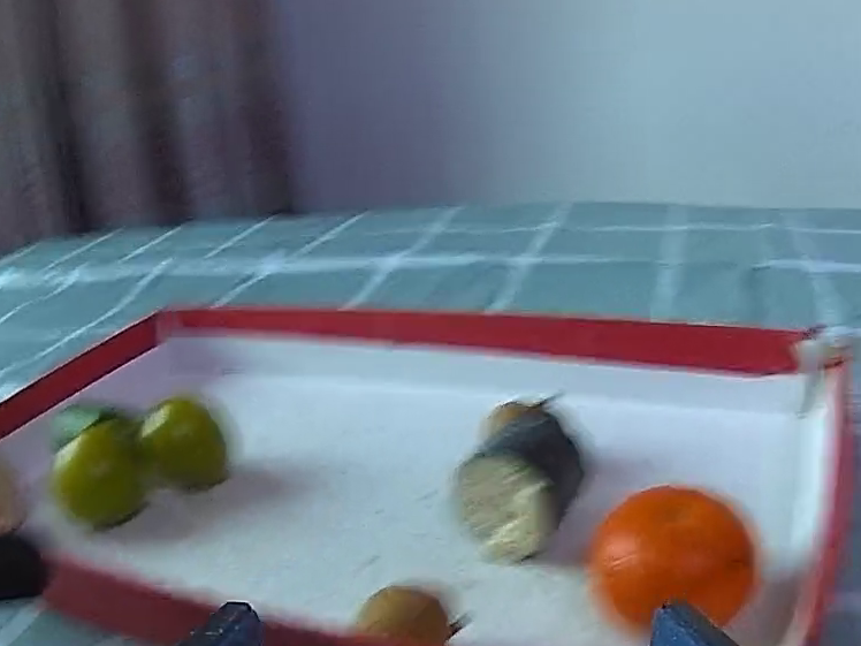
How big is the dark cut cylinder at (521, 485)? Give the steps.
Physical size ≈ 4.2 cm
Edge pixels: (473, 534), (570, 437)
Size in pixels = √((570 − 473)² + (534 − 437)²) = 137 px
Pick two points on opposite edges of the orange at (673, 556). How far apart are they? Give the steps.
Physical size ≈ 4.4 cm
Edge pixels: (587, 562), (754, 552)
Size in pixels = √((754 − 587)² + (562 − 552)²) = 167 px
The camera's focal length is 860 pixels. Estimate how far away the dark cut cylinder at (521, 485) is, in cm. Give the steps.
Distance from the camera = focal length × physical size ÷ size in pixels = 860 × 4.2 ÷ 137 = 26.4 cm
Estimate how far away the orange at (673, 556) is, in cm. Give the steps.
Distance from the camera = focal length × physical size ÷ size in pixels = 860 × 4.4 ÷ 167 = 22.7 cm
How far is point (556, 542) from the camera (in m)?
0.265
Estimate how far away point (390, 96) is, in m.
1.299
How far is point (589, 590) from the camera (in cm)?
24.2
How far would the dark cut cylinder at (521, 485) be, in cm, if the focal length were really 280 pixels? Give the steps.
Distance from the camera = focal length × physical size ÷ size in pixels = 280 × 4.2 ÷ 137 = 8.6 cm
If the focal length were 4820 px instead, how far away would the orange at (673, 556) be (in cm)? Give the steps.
Distance from the camera = focal length × physical size ÷ size in pixels = 4820 × 4.4 ÷ 167 = 127.0 cm
